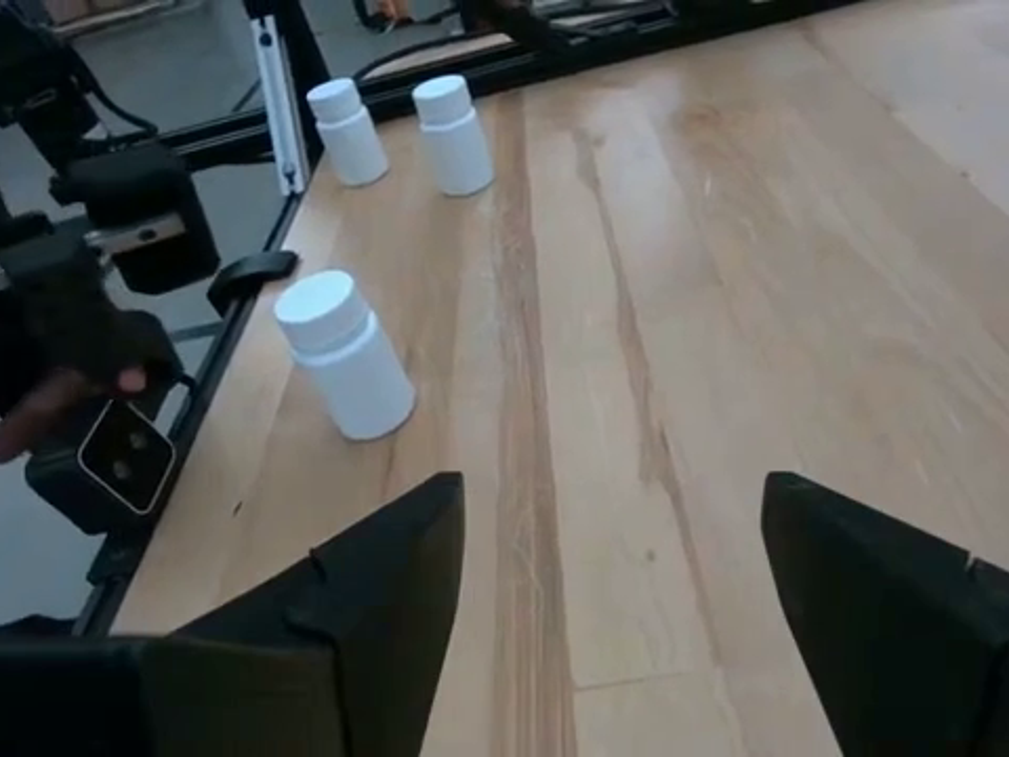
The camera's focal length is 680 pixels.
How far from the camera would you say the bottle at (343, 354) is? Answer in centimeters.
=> 28.7
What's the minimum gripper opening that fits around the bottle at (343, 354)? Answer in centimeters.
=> 3.6
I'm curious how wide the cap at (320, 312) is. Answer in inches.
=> 1.3
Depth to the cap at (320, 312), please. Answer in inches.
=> 10.9
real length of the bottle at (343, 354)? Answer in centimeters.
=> 7.8
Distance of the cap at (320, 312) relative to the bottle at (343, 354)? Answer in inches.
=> 0.8
